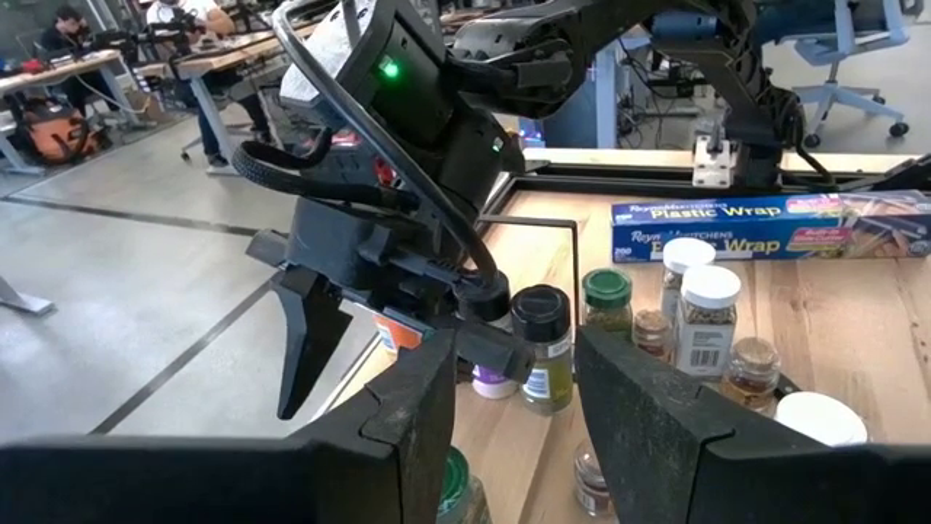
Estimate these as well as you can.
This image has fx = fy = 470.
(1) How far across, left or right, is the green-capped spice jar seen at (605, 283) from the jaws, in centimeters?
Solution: right: 11.1
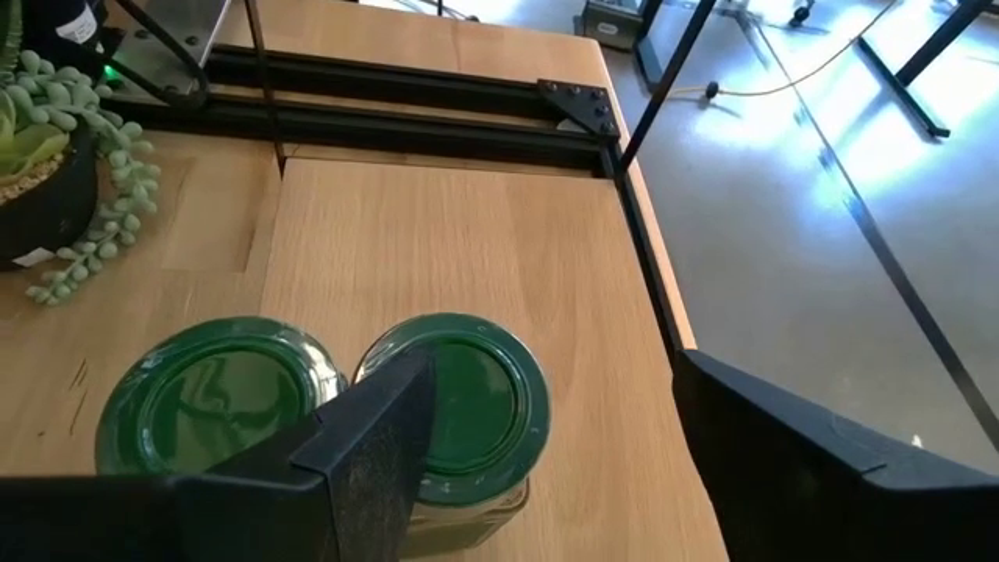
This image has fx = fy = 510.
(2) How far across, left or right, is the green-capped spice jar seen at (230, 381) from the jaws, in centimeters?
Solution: left: 6.8
